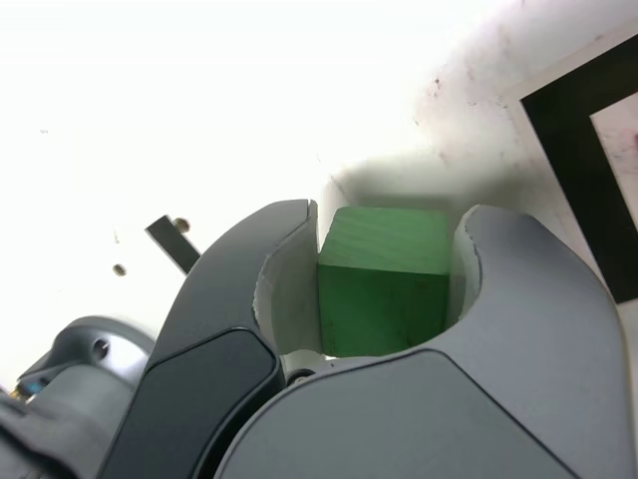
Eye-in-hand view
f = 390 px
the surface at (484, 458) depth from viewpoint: 0.048 m
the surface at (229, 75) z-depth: 0.167 m
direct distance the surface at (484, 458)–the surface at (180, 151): 0.182 m
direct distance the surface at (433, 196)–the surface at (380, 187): 0.023 m
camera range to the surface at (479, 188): 0.165 m
